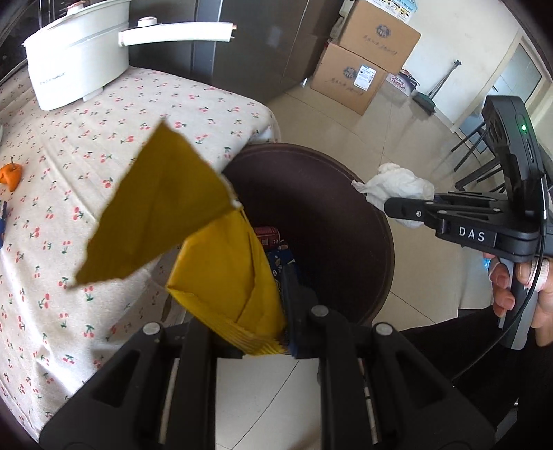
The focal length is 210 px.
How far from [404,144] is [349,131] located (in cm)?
42.5

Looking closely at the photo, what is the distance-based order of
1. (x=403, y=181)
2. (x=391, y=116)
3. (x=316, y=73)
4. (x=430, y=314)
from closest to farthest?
(x=403, y=181) → (x=430, y=314) → (x=316, y=73) → (x=391, y=116)

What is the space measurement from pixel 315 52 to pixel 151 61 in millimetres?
809

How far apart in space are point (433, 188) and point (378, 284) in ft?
0.45

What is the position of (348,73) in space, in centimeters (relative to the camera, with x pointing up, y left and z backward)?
(71.2, -40.0, -82.1)

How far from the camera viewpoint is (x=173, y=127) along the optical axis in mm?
219

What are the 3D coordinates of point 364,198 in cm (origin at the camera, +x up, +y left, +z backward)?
(2.7, -14.0, -28.2)

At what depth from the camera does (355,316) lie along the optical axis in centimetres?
21.6

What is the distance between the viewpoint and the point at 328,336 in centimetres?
6.3

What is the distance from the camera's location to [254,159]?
0.27 m

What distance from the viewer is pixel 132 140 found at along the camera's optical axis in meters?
0.20

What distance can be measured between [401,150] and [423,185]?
3.308 ft

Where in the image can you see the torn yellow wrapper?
(194,242)

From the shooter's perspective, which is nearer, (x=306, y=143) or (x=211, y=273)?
(x=211, y=273)

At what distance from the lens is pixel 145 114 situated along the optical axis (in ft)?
0.74

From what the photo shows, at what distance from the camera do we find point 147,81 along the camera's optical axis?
27.4 centimetres

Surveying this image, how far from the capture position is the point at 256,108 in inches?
10.54

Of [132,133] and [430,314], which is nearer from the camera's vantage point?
[132,133]
